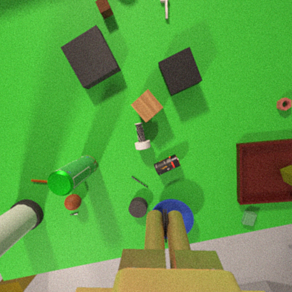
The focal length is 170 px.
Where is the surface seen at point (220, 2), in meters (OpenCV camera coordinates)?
(0.165, -0.319, 0.369)

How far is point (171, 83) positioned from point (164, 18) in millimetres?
157

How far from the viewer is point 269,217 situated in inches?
17.82

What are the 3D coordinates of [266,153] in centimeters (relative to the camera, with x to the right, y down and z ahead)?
(30.8, 1.9, 41.8)

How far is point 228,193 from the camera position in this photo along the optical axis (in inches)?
17.78

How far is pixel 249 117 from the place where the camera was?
409 mm

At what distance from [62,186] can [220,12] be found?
50.2 centimetres

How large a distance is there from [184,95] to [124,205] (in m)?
0.34

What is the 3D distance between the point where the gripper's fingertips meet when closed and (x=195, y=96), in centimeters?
34.6

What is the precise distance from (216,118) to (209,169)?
0.13m

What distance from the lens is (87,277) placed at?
1636 mm

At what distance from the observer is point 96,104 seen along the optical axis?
44.2cm

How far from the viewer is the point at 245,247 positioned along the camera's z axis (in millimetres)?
1420

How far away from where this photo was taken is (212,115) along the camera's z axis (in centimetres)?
41.7

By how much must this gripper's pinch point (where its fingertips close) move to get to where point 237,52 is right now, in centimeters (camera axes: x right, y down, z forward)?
(19.6, -27.6, 24.7)

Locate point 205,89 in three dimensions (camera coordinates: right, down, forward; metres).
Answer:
(0.146, -0.137, 0.407)

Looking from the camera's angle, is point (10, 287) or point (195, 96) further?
point (10, 287)

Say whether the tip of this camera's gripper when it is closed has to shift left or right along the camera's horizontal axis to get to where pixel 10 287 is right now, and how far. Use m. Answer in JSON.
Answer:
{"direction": "left", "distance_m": 1.021}

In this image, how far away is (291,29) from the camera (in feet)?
1.20

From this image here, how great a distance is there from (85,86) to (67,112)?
93 mm

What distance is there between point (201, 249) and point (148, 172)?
4.542 feet

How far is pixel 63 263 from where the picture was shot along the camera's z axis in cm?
54.8

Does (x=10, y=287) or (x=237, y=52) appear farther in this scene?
(x=10, y=287)
